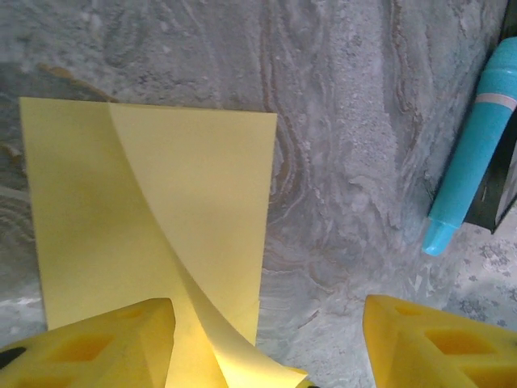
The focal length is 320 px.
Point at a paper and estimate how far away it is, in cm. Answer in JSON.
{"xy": [145, 218], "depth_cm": 11.8}
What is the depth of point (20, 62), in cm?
8.2
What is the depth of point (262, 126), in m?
0.146
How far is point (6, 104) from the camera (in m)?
0.082
